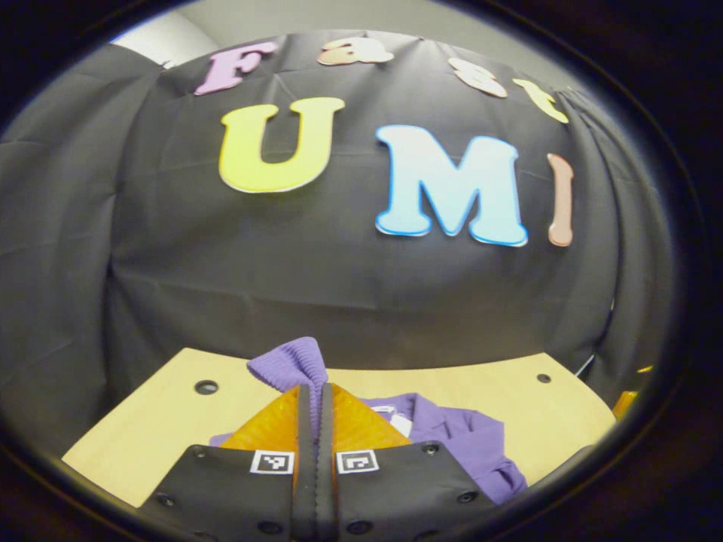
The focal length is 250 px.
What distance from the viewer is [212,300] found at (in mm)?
529

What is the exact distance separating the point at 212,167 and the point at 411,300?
0.605 m

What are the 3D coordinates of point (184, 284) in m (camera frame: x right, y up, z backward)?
(-0.470, -0.040, -0.517)

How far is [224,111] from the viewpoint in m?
0.424

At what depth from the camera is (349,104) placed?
1.369 feet

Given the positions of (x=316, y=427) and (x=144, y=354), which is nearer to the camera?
(x=316, y=427)

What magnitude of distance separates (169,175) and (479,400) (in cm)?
102.3

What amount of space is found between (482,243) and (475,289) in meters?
0.123

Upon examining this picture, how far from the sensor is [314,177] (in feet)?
1.557

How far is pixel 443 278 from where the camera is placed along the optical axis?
1.727 feet

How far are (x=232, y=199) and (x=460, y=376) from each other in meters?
0.768

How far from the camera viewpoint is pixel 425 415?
37.7 centimetres

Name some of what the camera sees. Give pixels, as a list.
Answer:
- purple sleeve (292, 361)

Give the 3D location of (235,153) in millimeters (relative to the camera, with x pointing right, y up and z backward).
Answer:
(-285, 329, -456)

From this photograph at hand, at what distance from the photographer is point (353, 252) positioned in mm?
507

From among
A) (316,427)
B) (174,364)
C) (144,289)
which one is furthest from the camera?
(144,289)

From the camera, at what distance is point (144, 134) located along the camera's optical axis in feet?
1.332

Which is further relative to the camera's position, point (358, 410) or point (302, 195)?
point (302, 195)
